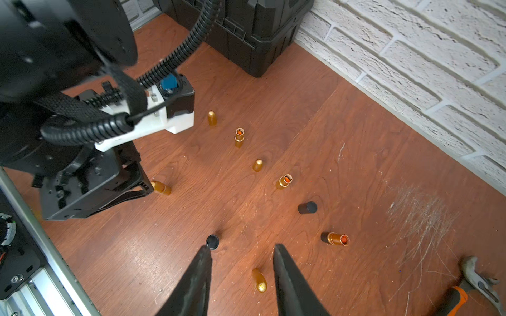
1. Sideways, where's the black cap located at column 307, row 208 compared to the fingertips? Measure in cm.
right 11.1 cm
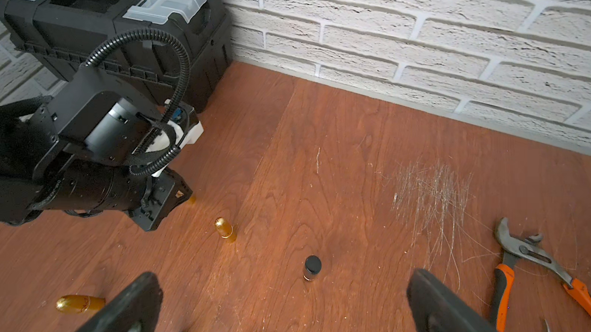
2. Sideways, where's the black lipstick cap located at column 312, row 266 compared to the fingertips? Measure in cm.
right 2.9 cm
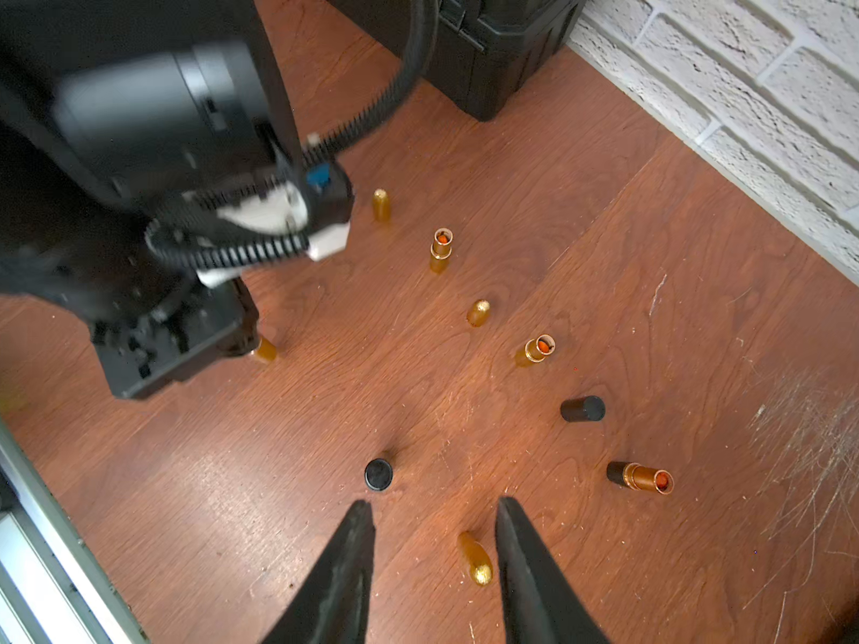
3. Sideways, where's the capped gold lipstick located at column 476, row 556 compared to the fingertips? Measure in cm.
right 2.5 cm
